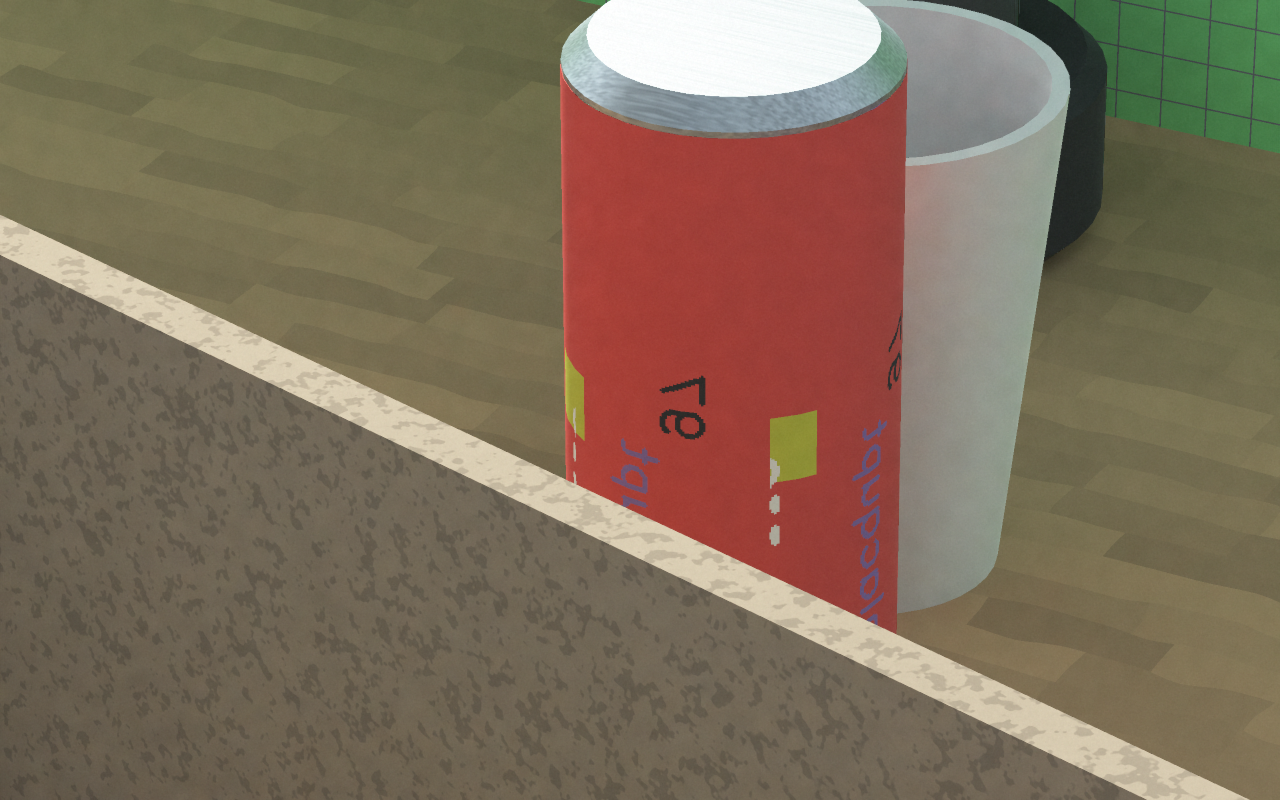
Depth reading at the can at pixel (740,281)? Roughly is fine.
approximately 33 inches
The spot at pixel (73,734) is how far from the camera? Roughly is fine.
approximately 28 inches
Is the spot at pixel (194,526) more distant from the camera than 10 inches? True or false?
true
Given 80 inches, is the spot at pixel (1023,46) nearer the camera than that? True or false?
true
